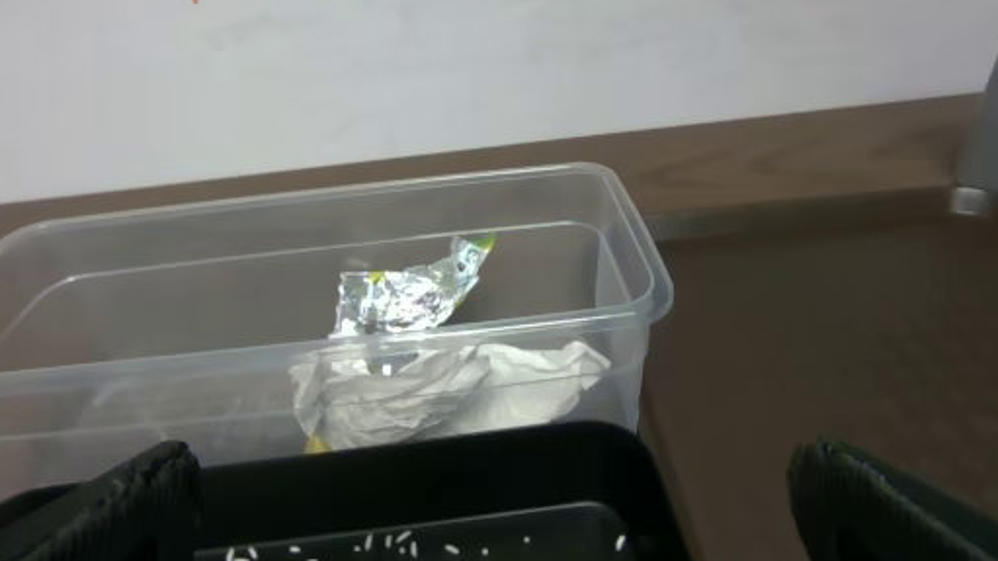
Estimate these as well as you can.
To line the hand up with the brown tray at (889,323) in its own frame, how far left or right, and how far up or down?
22.3 centimeters right and 12.2 centimeters down
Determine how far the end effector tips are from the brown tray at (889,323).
34.2 centimeters
